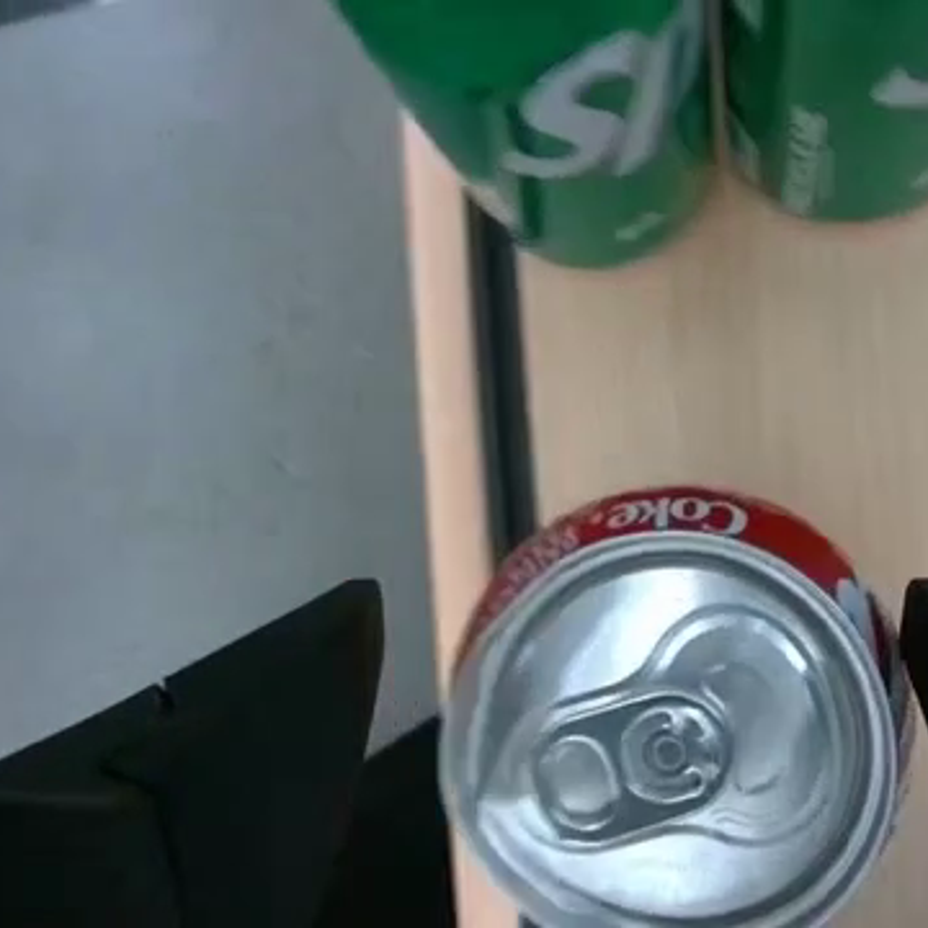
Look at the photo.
Turn this photo 90° to the right: does the green can at (864, 78) end up above or below the Coke can at (676, 738)?
Below.
Sorting the green can at (864, 78) and the Coke can at (676, 738) by pixel x in descending order, which comes first, the green can at (864, 78) or the Coke can at (676, 738)?
The green can.
In a top-to-bottom list of what's in the photo, would the Coke can at (676, 738) be placed after the green can at (864, 78)?
Yes.
